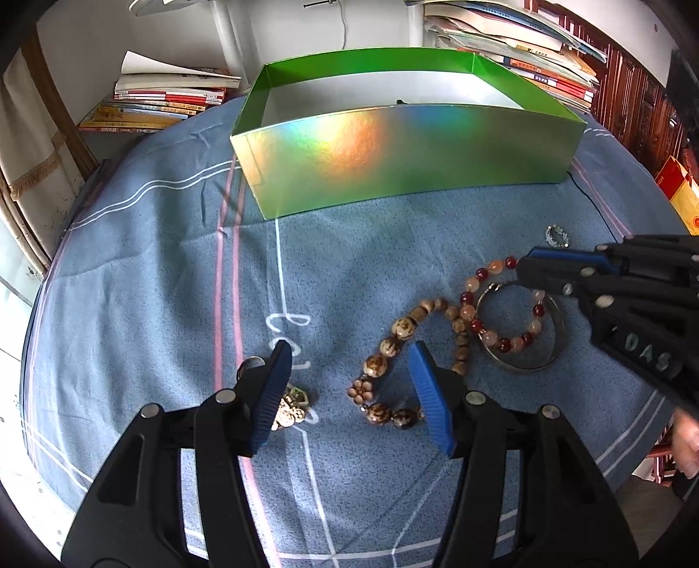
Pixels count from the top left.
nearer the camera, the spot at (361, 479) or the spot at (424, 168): the spot at (361, 479)
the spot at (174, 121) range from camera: 32 cm
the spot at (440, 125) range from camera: 14 cm
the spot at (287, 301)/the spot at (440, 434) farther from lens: the spot at (287, 301)
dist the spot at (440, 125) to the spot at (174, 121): 43 cm
